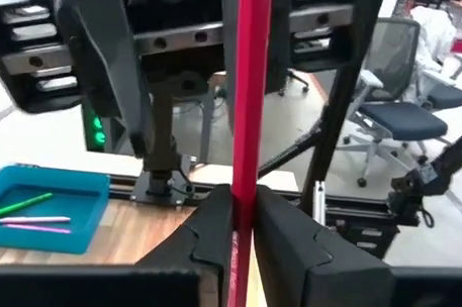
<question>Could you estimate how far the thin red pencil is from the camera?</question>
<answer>roughly 7.8 cm</answer>
